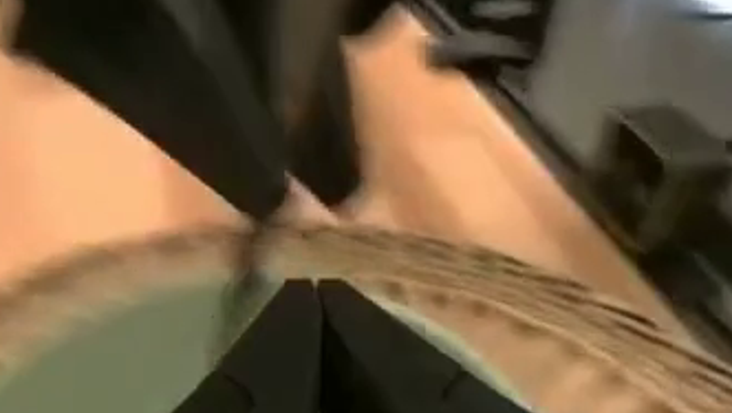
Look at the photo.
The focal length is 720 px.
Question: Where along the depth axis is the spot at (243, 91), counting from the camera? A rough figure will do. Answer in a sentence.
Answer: The camera is 16 centimetres from the spot at (243, 91).

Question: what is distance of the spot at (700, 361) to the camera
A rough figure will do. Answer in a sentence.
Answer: It's 28 centimetres away.

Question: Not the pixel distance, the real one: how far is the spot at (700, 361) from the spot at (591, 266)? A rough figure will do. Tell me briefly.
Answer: Straight line: 6 centimetres.

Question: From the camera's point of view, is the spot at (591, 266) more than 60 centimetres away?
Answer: Nope.

